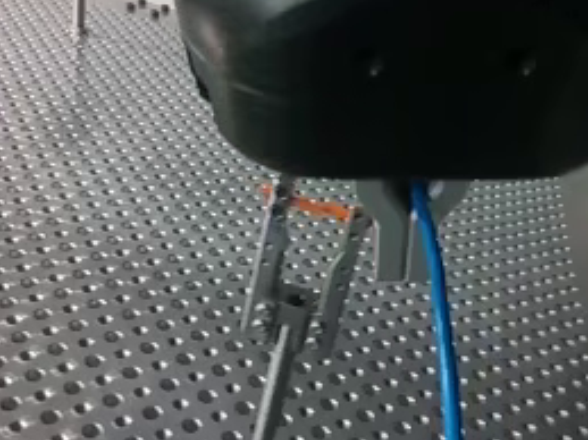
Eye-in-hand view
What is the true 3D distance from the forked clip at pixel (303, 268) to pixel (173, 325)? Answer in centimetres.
Best guess: 10.5 cm.
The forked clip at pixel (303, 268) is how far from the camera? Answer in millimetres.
It's roughly 462 mm from the lens.
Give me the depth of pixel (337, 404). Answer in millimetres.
Depth: 362 mm.
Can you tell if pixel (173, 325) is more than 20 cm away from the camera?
yep
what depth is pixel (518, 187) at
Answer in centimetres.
64.0 cm, roughly.
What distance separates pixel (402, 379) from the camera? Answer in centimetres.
I'd say 38.7 cm.
